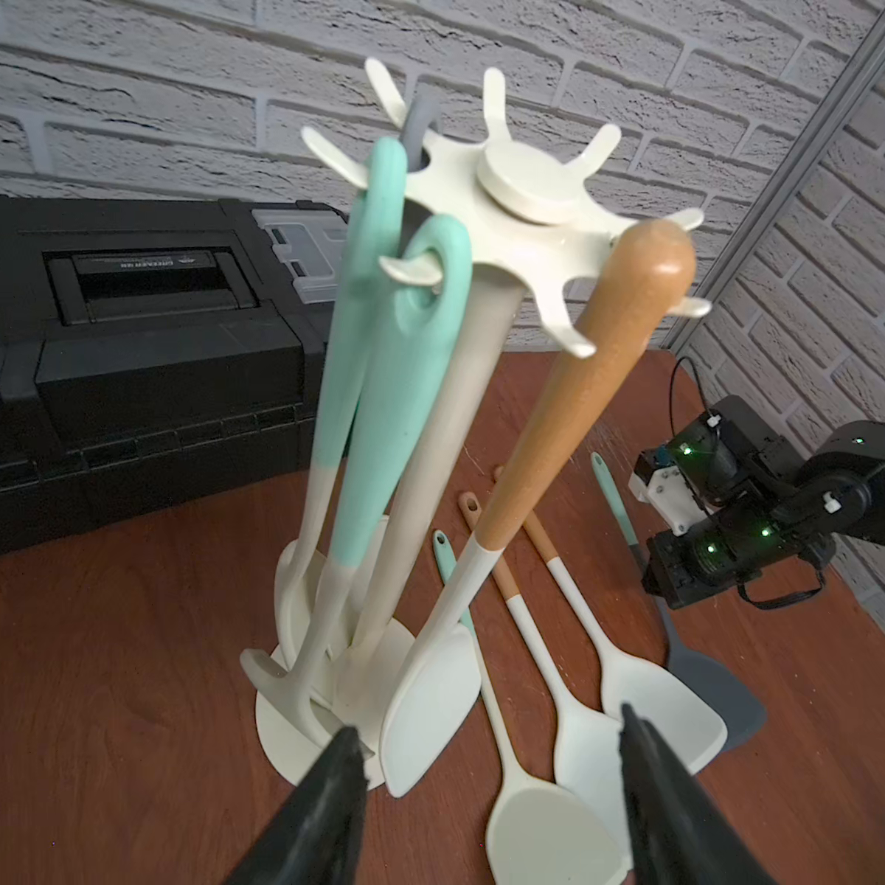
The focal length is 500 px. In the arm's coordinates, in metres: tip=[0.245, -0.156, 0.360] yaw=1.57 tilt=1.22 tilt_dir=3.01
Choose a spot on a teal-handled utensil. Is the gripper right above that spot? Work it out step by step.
Teal-handled utensil: pixel (413, 342)
Spot straight below the gripper: (337, 878)
Offset right in the image ≈ -0.030 m (as if seen from straight overhead; perspective puts the point's pixel right of the landing spot)
Offset up in the image ≈ 0.061 m
Image right, in the arm's axes = (cos(yaw), sin(yaw)) = (cos(1.57), sin(1.57)) = (0.001, 1.000)
Image up, in the arm's axes = (-sin(yaw), cos(yaw)) = (-1.000, 0.001)
Move = offset right × image right + offset up × image up = -0.030 × (0.001, 1.000) + 0.061 × (-1.000, 0.001) = (-0.061, -0.030) m
Goal = tip + move = (0.245, -0.156) + (-0.061, -0.030) = (0.184, -0.186) m
Length of the move = √((-0.061)² + (-0.030)²) = 0.068 m
Lined up (within 0.02 m)? 0.068 ≥ 0.02, so no
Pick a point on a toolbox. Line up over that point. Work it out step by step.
Toolbox: pixel (63, 361)
Spot straight below the gripper: (337, 878)
Offset right in the image ≈ -0.232 m
Offset up in the image ≈ 0.230 m
Image right, in the arm's axes = (cos(yaw), sin(yaw)) = (cos(1.57), sin(1.57)) = (0.001, 1.000)
Image up, in the arm's axes = (-sin(yaw), cos(yaw)) = (-1.000, 0.001)
Move = offset right × image right + offset up × image up = -0.232 × (0.001, 1.000) + 0.230 × (-1.000, 0.001) = (-0.230, -0.232) m
Goal = tip + move = (0.245, -0.156) + (-0.230, -0.232) = (0.015, -0.388) m
Length of the move = √((-0.230)² + (-0.232)²) = 0.327 m
Lined up to begin with (within 0.02 m)? 0.327 ≥ 0.02, so no
